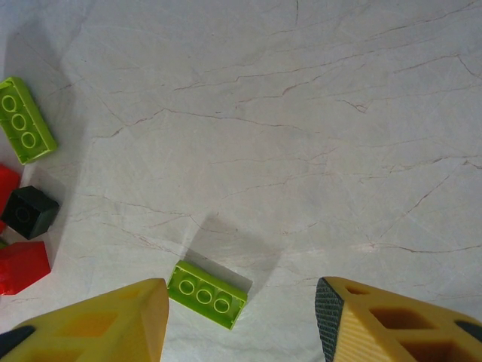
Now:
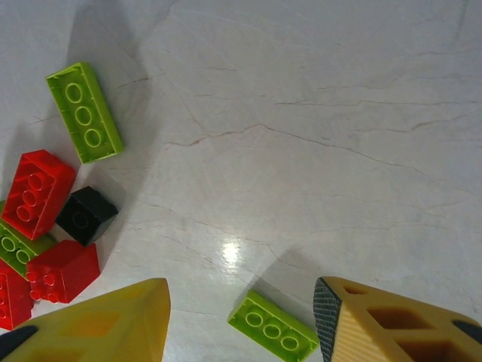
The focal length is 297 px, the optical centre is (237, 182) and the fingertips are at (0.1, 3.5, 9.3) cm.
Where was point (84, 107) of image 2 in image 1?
[19, 114]
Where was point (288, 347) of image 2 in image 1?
[220, 310]
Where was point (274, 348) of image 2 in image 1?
[209, 313]
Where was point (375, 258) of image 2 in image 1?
[280, 212]
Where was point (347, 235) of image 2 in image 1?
[253, 195]
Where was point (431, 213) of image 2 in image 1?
[315, 163]
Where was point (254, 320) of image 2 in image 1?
[187, 288]
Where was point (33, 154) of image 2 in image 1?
out of view
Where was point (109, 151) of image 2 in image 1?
[43, 149]
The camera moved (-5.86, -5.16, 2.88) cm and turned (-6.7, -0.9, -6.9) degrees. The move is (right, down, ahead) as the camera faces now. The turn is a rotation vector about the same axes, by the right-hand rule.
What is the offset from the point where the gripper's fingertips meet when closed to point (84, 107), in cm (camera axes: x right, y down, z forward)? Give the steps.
Same point in image 1: (19, 114)
Lens distortion: small
Corrected for the turn = (19, 114) rotated by (6.7, 0.9, 6.9) degrees = (30, 51)
Shift in y = 51 − 107 = -56 px
Pixels from centre = 51 − 182 = -131 px
Depth = (focal length × move down − pixels from centre × move ahead) / shift = (297 × (-5.16) − (-131) × 2.88) / (-56) = (-1532.52 − (-377.28)) / (-56) = -1155.24 / (-56) = 20.6 cm
Right of the camera = (x − centre x) × depth / focal length = (84 − 237) × 20.6 / 297 = -10.6 cm
Down from the camera = (y − centre y) × depth / focal length = (107 − 182) × 20.6 / 297 = -5.2 cm
Offset = (right, down, depth) − fingertips = (-10.6, -5.2, 20.6) − (0.1, 3.5, 9.3) = (-10.7, -8.7, 11.3) cm
Between the fingers? no
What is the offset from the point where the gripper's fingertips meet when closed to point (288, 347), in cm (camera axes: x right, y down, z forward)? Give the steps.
Same point in image 1: (220, 310)
Lens distortion: small
Corrected for the turn = (220, 310) rotated by (6.7, 0.9, 6.9) degrees = (213, 268)
Shift in y = 268 − 347 = -79 px
Pixels from centre = 268 − 182 = 86 px
Depth = (focal length × move down − pixels from centre × move ahead) / shift = (297 × (-5.16) − 86 × 2.88) / (-79) = (-1532.52 − 247.68) / (-79) = -1780.2 / (-79) = 22.5 cm
Right of the camera = (x − centre x) × depth / focal length = (288 − 237) × 22.5 / 297 = 3.9 cm
Down from the camera = (y − centre y) × depth / focal length = (347 − 182) × 22.5 / 297 = 12.5 cm
Offset = (right, down, depth) − fingertips = (3.9, 12.5, 22.5) − (0.1, 3.5, 9.3) = (3.8, 9.0, 13.2) cm
Between the fingers? no
